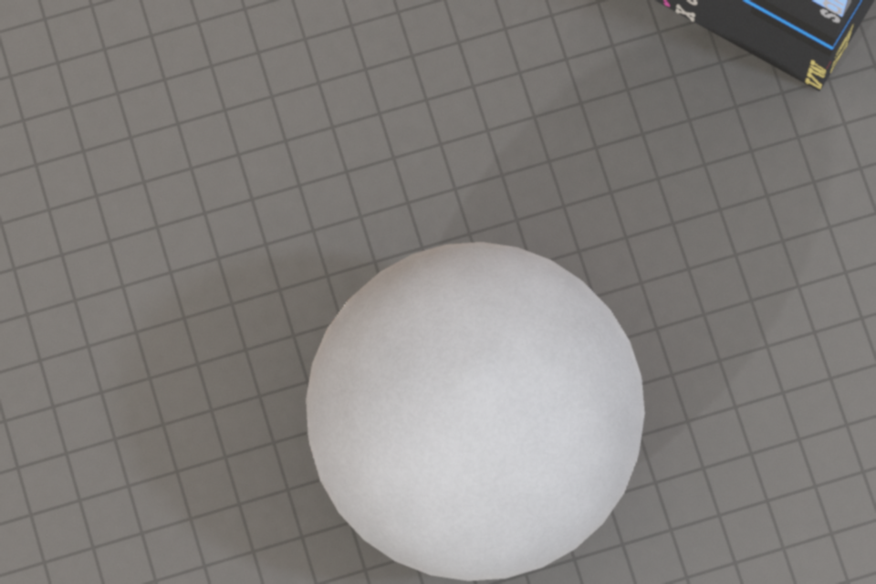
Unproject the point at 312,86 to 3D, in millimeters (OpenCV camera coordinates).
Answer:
(-27, -44, 741)

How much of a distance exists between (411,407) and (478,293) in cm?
2.6

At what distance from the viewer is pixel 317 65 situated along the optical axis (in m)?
0.742

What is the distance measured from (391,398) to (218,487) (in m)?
0.073

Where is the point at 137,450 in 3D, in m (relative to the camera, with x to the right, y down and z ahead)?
(-0.062, 0.033, 0.719)

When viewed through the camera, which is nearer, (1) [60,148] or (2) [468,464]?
(2) [468,464]

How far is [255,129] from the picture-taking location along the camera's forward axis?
73.8cm

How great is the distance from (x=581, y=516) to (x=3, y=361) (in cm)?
13.4

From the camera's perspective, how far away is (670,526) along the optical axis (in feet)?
2.342

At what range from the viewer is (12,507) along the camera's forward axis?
2.349 feet

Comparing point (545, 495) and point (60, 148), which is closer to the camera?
point (545, 495)

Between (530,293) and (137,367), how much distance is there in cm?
10.1

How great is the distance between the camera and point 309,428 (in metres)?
0.680

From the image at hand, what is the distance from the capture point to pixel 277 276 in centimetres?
72.9

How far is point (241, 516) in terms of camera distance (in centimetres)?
71.5

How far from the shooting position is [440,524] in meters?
0.661

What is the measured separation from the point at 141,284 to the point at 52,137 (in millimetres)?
38

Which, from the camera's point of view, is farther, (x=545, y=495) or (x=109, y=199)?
(x=109, y=199)

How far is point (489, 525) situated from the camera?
0.660 m

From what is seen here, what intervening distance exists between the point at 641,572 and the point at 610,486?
0.150 ft

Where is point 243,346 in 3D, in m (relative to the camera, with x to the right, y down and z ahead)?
(-0.041, 0.011, 0.725)
